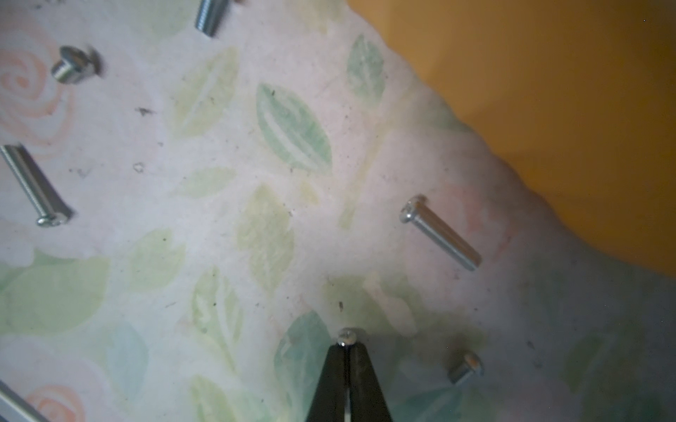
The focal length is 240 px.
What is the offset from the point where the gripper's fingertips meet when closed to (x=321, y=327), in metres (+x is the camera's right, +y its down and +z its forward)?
(-0.009, -0.009, 0.002)

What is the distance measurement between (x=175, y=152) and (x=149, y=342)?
0.08 metres

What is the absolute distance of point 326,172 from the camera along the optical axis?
91 mm

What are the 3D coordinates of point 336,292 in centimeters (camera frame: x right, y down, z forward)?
(-0.2, 2.8, 9.5)

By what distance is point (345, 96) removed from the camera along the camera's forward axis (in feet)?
0.29

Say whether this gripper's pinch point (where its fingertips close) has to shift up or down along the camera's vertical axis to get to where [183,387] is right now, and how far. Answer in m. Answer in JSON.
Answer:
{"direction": "down", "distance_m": 0.018}

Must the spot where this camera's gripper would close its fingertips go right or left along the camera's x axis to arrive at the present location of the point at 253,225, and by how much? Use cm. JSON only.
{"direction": "left", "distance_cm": 3.5}

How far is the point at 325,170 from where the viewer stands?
0.09 meters

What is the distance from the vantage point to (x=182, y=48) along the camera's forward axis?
8.8cm

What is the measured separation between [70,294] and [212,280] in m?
0.06

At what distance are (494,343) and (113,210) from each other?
0.16m

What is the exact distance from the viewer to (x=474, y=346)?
9.5 centimetres

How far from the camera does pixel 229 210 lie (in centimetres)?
9.4

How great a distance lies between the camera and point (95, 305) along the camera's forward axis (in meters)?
0.10

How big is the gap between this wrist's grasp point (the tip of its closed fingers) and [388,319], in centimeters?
2.2

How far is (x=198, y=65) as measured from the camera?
88mm

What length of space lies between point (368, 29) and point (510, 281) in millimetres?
103

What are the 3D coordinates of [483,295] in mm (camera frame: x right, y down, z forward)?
(56, 28, 93)

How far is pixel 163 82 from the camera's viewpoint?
0.293ft

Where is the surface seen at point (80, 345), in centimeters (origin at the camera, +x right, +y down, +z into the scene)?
(-11.4, 5.2, 10.4)

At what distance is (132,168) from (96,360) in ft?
0.27

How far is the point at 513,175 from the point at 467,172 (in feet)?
0.06
